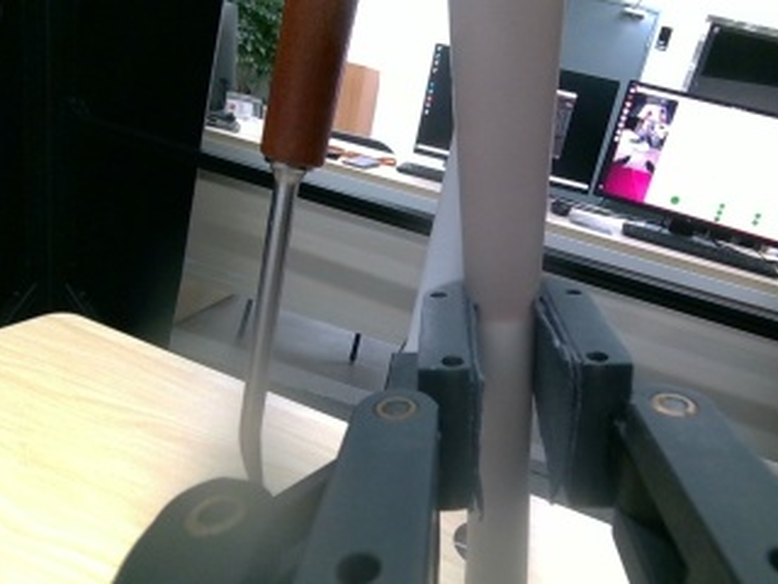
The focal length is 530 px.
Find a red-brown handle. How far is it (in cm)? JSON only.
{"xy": [295, 79], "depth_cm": 13.0}
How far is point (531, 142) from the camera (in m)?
0.084
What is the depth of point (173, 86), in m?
1.197
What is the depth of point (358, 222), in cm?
156.3
